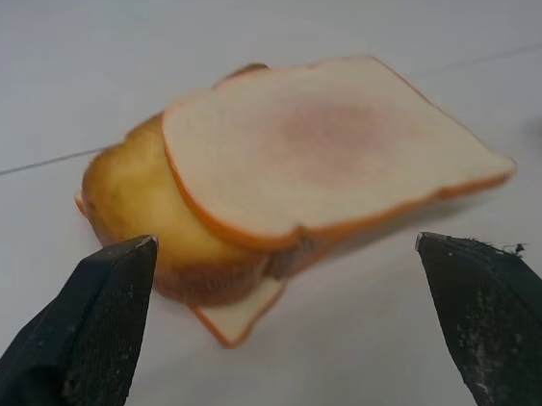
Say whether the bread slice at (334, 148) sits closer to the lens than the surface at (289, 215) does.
No.

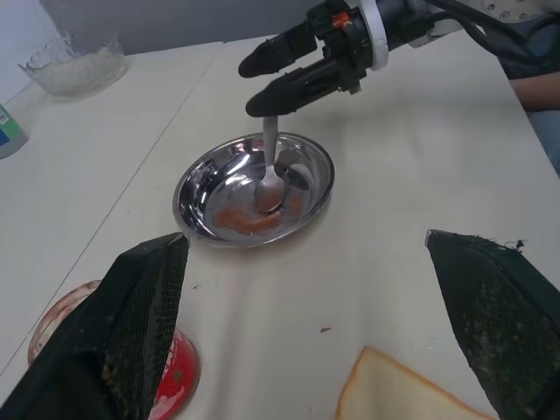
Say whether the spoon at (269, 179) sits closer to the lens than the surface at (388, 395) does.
No.

